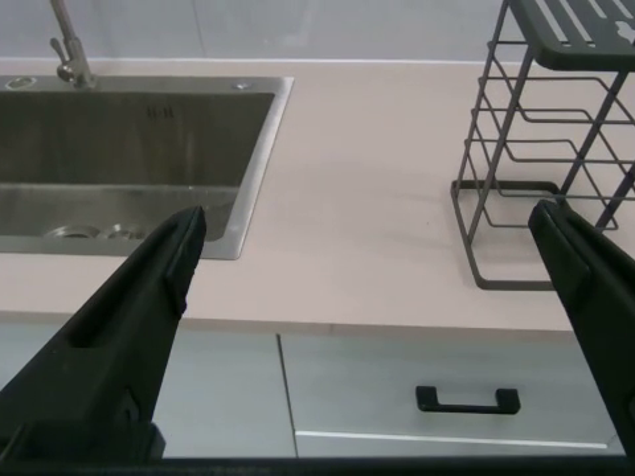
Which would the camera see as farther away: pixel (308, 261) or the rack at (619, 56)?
I'd go with pixel (308, 261).

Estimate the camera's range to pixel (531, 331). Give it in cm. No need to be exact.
Maybe 34 centimeters.

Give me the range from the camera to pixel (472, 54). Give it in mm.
Estimated at 694 millimeters.

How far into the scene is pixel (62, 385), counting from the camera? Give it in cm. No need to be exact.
Roughly 7 centimeters.

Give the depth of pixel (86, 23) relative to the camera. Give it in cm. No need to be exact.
Looks like 73 centimeters.

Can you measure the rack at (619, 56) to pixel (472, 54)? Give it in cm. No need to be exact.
About 49 centimeters, straight-line.

